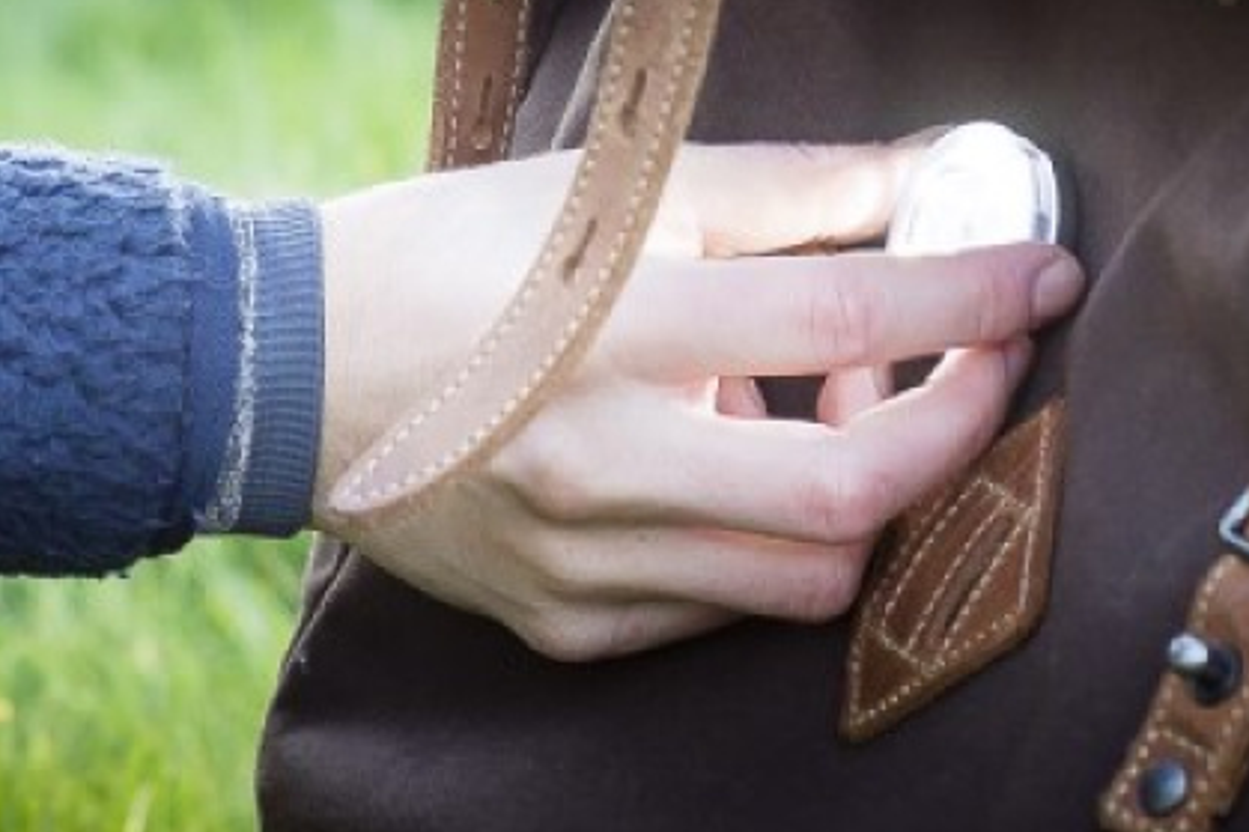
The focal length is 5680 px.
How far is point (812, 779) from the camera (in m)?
1.065
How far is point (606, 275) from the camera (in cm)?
104.3
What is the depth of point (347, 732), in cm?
114.8
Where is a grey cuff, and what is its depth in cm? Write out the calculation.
Position in the image: (275, 371)
Edge pixels: (263, 535), (284, 201)
Size in pixels = sqrt((284 - 263)^2 + (535 - 201)^2) = 335 px
Actual size: about 6.5 cm
Distance = focal length * actual size / size in pixels = 5680 * 6.5 / 335 = 110.2 cm
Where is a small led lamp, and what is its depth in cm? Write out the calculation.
Position in the image: (979, 192)
Edge pixels: (889, 219), (1053, 174)
Size in pixels = sqrt((1053 - 889)^2 + (219 - 174)^2) = 170 px
Actual size: about 3.3 cm
Distance = focal length * actual size / size in pixels = 5680 * 3.3 / 170 = 110.3 cm
